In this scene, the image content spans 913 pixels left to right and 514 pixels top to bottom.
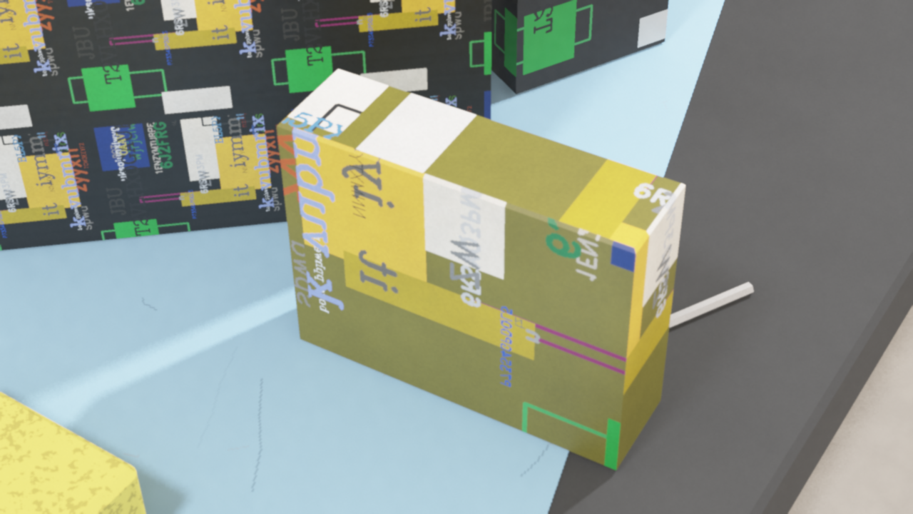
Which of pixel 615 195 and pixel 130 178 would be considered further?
pixel 130 178

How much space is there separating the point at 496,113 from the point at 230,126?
0.097m

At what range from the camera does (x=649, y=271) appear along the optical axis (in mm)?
340

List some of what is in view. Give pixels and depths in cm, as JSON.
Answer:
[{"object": "box", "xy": [481, 262], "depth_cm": 35.2}]

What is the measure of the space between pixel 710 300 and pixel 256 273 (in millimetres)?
124

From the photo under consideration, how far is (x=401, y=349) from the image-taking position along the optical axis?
0.387 metres

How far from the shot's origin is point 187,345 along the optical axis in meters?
0.407

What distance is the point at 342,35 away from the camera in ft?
1.322

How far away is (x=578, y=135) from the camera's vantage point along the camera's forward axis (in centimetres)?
47.2

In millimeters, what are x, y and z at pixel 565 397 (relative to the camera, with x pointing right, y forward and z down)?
(26, 366, 33)

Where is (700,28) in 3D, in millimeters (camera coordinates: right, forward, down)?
(81, 514, -76)

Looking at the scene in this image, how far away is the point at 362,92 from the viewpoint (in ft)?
1.208

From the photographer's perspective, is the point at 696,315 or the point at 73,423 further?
the point at 696,315

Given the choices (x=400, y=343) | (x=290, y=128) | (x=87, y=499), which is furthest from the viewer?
(x=400, y=343)

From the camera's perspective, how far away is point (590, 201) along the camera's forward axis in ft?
1.107

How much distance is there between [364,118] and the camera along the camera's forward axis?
1.183ft

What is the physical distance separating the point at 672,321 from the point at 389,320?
0.078 metres

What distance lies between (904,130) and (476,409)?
17.6cm
